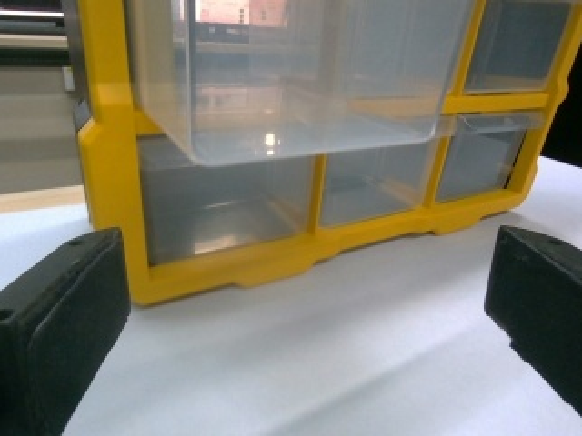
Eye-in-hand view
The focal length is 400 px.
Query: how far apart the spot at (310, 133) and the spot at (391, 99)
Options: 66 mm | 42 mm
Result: 42 mm
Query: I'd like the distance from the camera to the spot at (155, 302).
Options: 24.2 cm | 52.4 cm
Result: 24.2 cm
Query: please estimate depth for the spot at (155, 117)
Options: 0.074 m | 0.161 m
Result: 0.161 m
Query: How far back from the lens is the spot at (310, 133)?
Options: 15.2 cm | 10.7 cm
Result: 15.2 cm
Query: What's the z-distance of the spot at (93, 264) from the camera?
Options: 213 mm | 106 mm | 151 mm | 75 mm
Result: 75 mm
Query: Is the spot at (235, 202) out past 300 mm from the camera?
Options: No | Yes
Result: No
